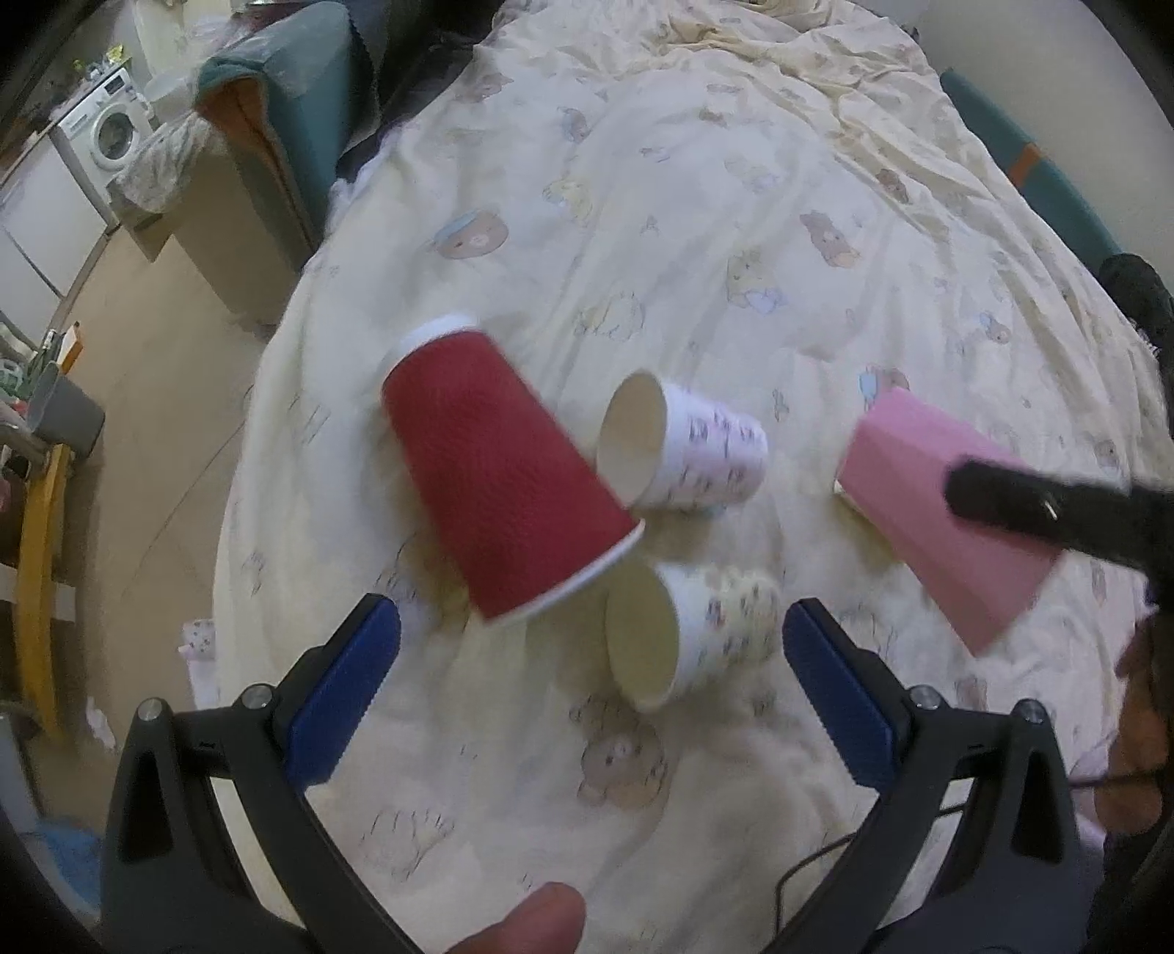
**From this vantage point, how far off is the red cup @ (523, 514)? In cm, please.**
That's 17.0 cm.

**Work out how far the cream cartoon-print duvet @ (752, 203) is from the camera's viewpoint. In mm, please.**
Roughly 355 mm from the viewpoint.

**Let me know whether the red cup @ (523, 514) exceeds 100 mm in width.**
no

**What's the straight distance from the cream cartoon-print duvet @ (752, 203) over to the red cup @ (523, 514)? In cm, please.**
Approximately 37.3 cm.

